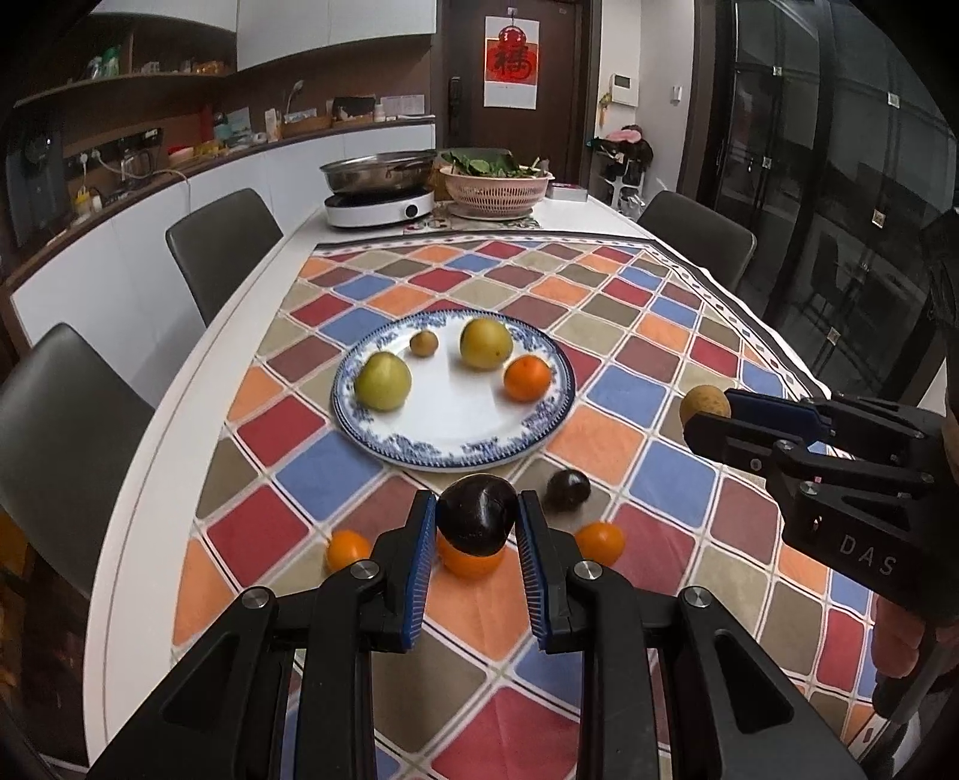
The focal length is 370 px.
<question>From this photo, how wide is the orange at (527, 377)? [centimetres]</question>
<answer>3.8</answer>
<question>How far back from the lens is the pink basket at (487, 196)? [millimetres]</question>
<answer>653</answer>
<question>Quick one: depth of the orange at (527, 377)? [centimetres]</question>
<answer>30.1</answer>
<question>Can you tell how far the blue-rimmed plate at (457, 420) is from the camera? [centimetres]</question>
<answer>30.3</answer>
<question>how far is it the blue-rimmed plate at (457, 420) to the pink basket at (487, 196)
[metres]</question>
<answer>0.558</answer>
